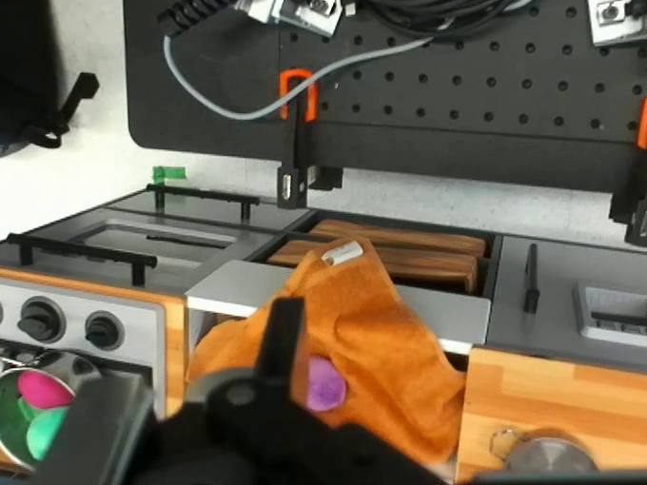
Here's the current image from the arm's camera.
Need to know how much deeper the orange towel at <373, 325> is than the point at <531, 164>.
(A) 16.1 centimetres
(B) 35.9 centimetres
(C) 24.1 centimetres
Answer: C
Which has the larger depth value, the point at <534, 52> or the point at <183, 35>?
(A) the point at <534, 52>
(B) the point at <183, 35>
Answer: B
What's the z-distance of the point at <70, 283> from the camera?
(A) 148.8 centimetres
(B) 84.1 centimetres
(C) 26.9 centimetres
(D) 47.5 centimetres
Answer: B
Is it the point at <312, 138> or the point at <618, 337> that's closer to the camera?
(A) the point at <618, 337>
(B) the point at <312, 138>
Answer: B
Give an estimate of the distance between the point at <618, 337> and the orange towel at <373, 325>.
(A) 73.5 centimetres
(B) 16.5 centimetres
(C) 27.1 centimetres
(D) 44.7 centimetres
Answer: C
